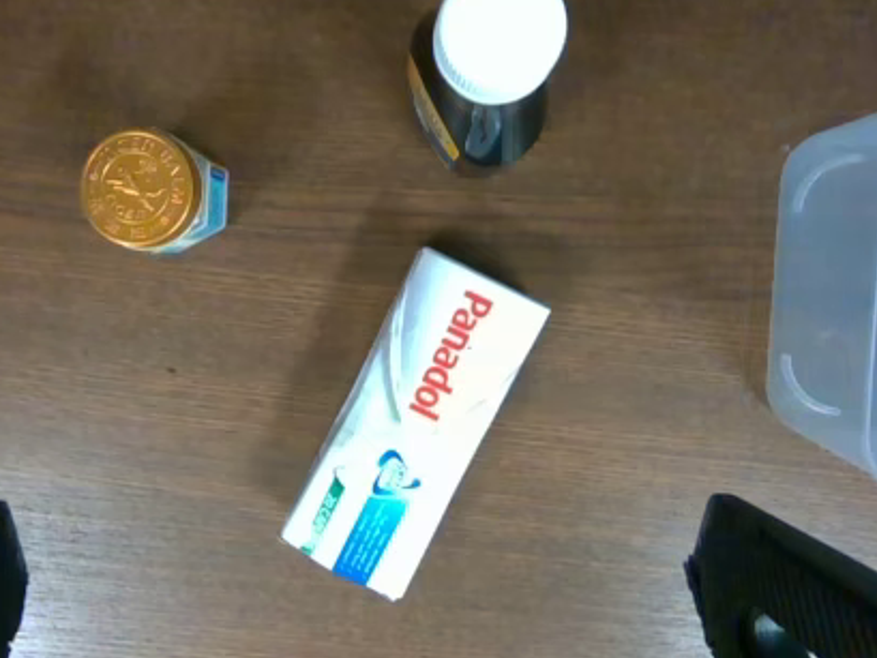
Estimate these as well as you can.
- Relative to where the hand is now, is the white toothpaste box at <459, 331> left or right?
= right
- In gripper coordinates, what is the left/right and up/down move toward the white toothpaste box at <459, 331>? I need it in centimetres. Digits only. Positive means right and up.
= (3.4, -4.9)
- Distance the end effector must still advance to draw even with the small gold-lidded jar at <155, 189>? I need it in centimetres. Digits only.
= 14.8
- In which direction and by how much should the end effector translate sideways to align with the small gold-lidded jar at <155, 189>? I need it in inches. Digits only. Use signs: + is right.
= -2.7
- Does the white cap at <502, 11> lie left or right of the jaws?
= right
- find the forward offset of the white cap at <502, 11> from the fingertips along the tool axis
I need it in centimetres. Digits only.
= 10.3
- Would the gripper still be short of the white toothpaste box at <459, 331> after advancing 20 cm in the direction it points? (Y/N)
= N
